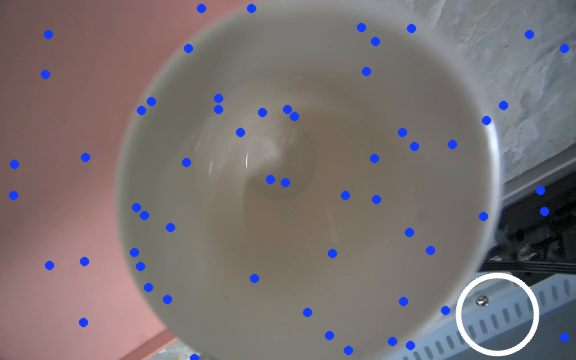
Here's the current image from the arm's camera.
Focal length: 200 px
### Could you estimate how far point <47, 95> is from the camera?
12.7 centimetres

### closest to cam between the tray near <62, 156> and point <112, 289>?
the tray near <62, 156>

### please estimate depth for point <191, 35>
12.3 centimetres

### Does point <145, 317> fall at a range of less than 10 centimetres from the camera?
nope

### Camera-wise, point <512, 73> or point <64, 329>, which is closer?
point <512, 73>

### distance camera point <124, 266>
16.2 centimetres

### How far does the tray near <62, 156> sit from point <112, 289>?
10.3 centimetres

